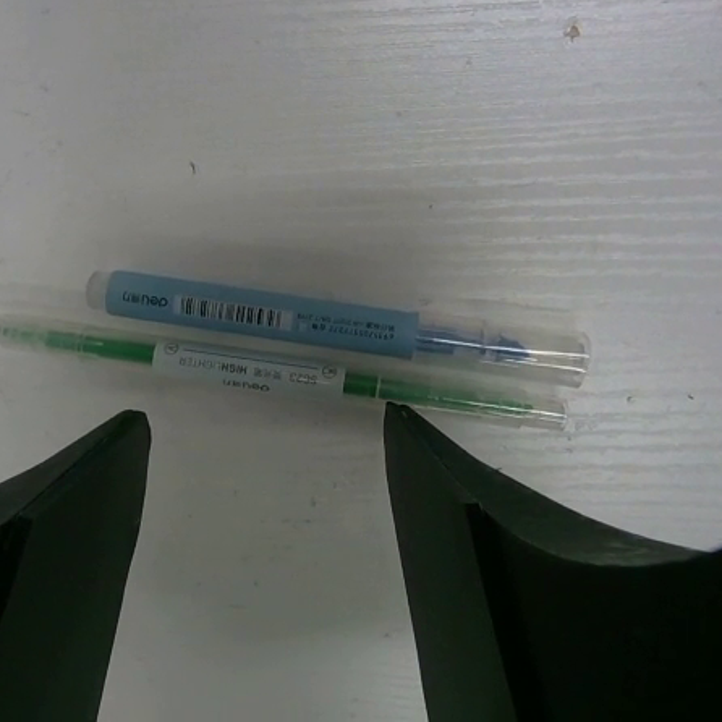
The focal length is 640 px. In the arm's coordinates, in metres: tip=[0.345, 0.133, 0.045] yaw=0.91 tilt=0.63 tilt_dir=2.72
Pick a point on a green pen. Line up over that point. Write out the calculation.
Green pen: pixel (229, 366)
Going straight down, the gripper lands at: (276, 401)
Error right in the image: about -0.013 m
Error up in the image: about 0.008 m
Image right, in the arm's axes = (cos(yaw), sin(yaw)) = (cos(0.91), sin(0.91)) = (0.614, 0.790)
Image up, in the arm's axes = (-sin(yaw), cos(yaw)) = (-0.790, 0.614)
Move = error right * image right + error up * image up = -0.013 * (0.614, 0.790) + 0.008 * (-0.790, 0.614) = (-0.014, -0.005) m
Target = tip + move = (0.345, 0.133) + (-0.014, -0.005) = (0.331, 0.128) m
Distance to move = sqrt((-0.014)^2 + (-0.005)^2) = 0.015 m
Already lined up (within 0.02 m)? 0.015 < 0.02, so yes
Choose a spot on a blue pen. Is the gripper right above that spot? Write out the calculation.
Blue pen: pixel (549, 356)
Going straight down, the gripper lands at: (276, 401)
Error right in the image: about 0.066 m
Error up in the image: about 0.012 m
Image right, in the arm's axes = (cos(yaw), sin(yaw)) = (cos(0.91), sin(0.91)) = (0.614, 0.790)
Image up, in the arm's axes = (-sin(yaw), cos(yaw)) = (-0.790, 0.614)
Move = error right * image right + error up * image up = 0.066 * (0.614, 0.790) + 0.012 * (-0.790, 0.614) = (0.031, 0.060) m
Target = tip + move = (0.345, 0.133) + (0.031, 0.060) = (0.376, 0.193) m
Distance to move = sqrt(0.031^2 + 0.060^2) = 0.068 m
Lined up (within 0.02 m)? 0.068 >= 0.02, so no
